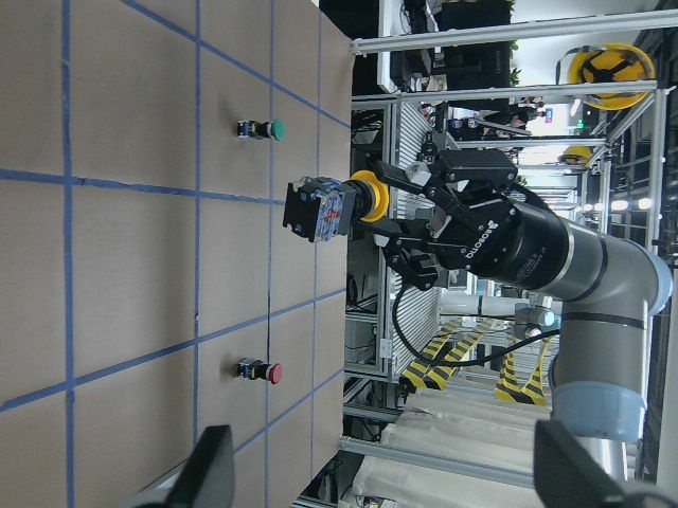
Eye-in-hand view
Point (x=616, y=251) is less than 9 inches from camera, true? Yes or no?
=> No
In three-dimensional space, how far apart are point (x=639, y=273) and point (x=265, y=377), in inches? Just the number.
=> 25.5
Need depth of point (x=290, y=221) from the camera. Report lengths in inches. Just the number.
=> 14.9
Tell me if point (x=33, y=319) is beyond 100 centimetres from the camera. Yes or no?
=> No
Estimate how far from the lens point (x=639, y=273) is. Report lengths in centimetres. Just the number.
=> 47.5
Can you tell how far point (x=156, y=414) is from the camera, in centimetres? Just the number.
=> 72.5
